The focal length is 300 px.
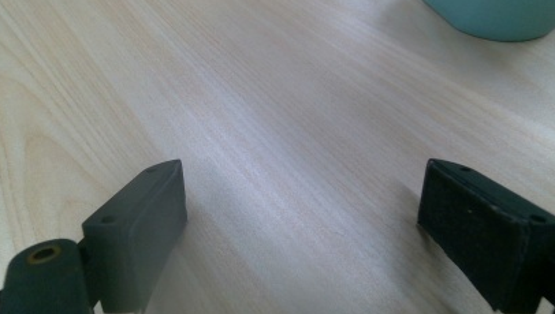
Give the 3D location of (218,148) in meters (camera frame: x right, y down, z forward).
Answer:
(-0.024, -0.004, 0.118)

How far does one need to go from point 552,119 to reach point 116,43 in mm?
199

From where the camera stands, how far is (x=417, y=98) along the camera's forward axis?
12.7 cm

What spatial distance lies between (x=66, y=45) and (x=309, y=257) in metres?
0.154

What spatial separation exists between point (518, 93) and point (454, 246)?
0.094 m

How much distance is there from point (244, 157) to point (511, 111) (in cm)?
11.3

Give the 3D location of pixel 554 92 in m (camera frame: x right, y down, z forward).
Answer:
(0.119, -0.028, 0.128)

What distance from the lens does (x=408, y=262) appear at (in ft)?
0.314

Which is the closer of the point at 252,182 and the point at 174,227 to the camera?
the point at 174,227

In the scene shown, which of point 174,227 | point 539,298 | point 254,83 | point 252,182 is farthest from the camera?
point 254,83

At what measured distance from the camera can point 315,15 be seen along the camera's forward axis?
0.508 ft

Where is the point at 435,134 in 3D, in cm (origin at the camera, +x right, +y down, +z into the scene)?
(6.3, -0.9, 11.9)

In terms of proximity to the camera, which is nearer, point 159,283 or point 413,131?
point 159,283

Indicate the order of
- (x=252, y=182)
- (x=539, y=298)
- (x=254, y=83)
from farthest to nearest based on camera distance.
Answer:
(x=254, y=83) → (x=252, y=182) → (x=539, y=298)

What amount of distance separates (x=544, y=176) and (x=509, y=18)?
7.1cm

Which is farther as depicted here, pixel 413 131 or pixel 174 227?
pixel 413 131

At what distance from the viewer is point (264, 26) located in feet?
0.496

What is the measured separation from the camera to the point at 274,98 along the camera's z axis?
0.129m

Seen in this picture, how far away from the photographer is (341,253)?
0.098 m

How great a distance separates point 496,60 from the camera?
137mm

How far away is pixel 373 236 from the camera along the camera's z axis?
0.328ft

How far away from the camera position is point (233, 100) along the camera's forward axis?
129 millimetres

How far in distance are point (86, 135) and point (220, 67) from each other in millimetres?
64
